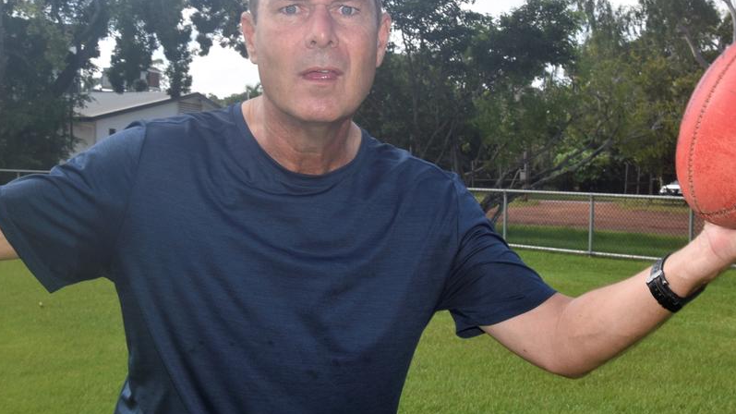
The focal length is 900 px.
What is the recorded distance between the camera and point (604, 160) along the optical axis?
39629mm

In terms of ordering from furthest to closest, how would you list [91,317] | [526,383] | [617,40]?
[617,40] → [91,317] → [526,383]

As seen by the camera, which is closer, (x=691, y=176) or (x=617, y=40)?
(x=691, y=176)

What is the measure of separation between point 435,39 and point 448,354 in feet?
55.4

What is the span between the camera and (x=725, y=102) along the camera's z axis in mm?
2542

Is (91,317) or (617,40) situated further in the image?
(617,40)

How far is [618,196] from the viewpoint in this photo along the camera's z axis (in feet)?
51.4

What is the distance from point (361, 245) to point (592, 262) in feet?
42.7

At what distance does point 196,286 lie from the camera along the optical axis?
226 centimetres

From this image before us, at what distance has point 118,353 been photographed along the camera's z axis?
7.27 metres

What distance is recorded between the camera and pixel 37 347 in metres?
7.33

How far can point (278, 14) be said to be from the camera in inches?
96.2

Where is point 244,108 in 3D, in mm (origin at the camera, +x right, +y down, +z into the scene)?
(-359, -285, 2583)

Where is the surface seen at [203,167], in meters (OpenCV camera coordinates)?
(-0.43, -0.10, 2.35)

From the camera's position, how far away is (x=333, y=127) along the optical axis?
2394 mm

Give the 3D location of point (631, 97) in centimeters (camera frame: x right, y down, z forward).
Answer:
(686, -287, 2383)

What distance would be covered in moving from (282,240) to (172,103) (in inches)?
1458

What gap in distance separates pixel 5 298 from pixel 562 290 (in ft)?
21.8

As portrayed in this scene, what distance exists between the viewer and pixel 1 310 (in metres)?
8.89

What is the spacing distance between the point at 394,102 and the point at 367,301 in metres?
21.6

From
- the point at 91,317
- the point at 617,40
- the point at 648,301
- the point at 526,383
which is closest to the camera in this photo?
the point at 648,301

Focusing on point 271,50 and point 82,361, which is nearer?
point 271,50

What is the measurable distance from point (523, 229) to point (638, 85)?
31.6ft
